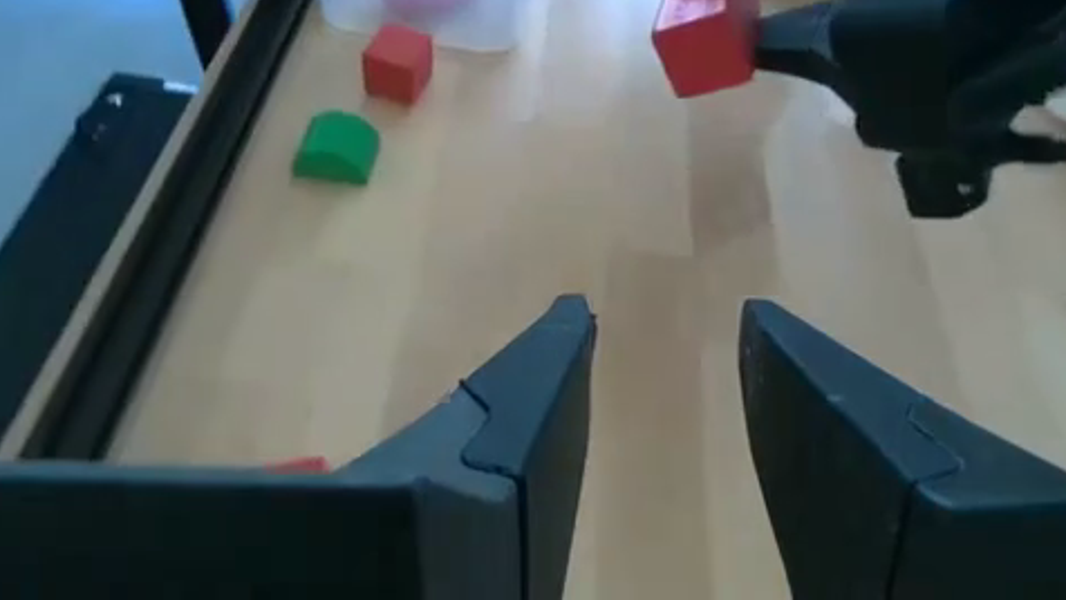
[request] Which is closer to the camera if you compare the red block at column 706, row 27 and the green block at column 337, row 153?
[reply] the red block
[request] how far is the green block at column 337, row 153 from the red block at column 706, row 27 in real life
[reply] 205 millimeters
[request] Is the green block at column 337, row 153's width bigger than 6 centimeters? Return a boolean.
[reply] false
